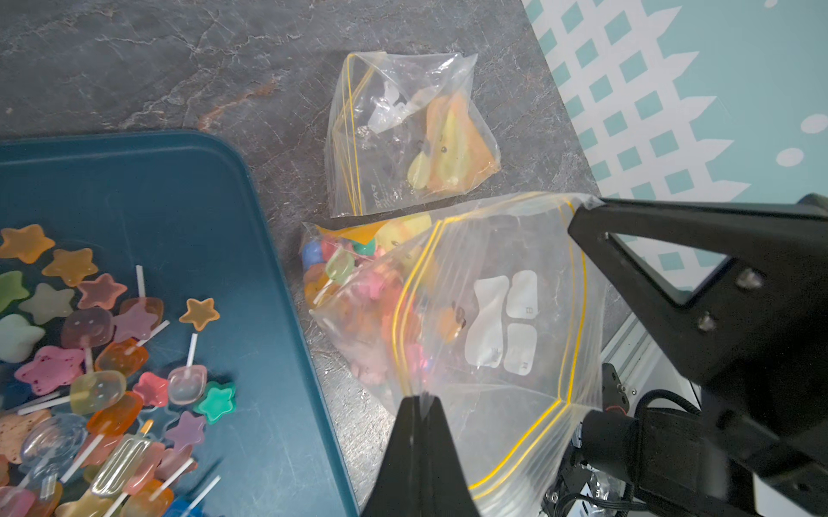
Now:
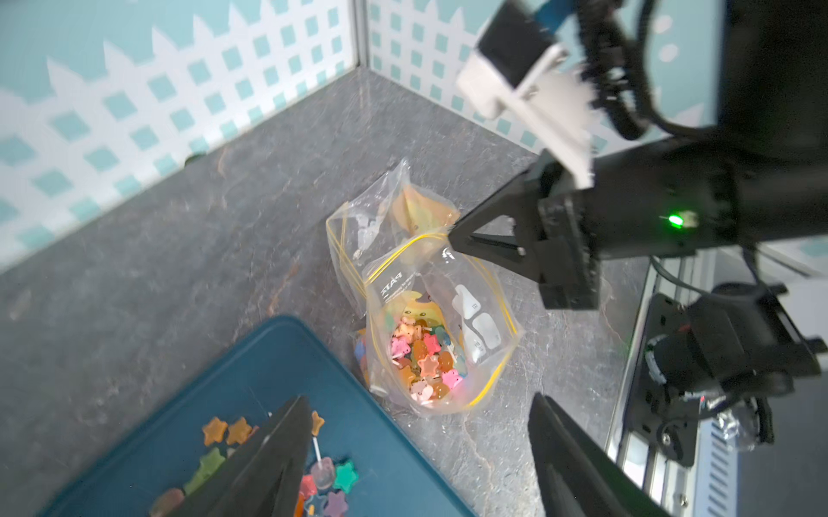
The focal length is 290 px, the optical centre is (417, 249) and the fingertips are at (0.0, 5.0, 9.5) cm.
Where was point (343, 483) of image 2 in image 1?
[211, 411]
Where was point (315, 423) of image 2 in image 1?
[204, 314]
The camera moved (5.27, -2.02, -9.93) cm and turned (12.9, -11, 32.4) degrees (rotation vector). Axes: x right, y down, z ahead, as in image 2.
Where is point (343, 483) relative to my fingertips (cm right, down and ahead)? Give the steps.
In image 1: (211, 411)
Lens distortion: small, but non-square pixels can throw off triangulation
Depth: about 27.2 cm
Right of the camera: about -7.0 cm
Down from the camera: about 20.6 cm
From the fingertips = (right, down, depth) - fingertips = (-7.0, 20.6, 27.2) - (0.0, 5.0, 9.5) = (-7.0, 15.6, 17.7) cm
Would the fingertips close on that exact spot? no
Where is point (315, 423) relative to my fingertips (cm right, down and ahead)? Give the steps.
In image 1: (204, 314)
Lens distortion: small, but non-square pixels can throw off triangulation
Depth: about 29.9 cm
Right of the camera: about -10.6 cm
Down from the camera: about 16.8 cm
From the fingertips = (right, down, depth) - fingertips = (-10.6, 16.8, 29.9) - (0.0, 5.0, 9.5) = (-10.6, 11.8, 20.4) cm
Would the fingertips close on that exact spot? no
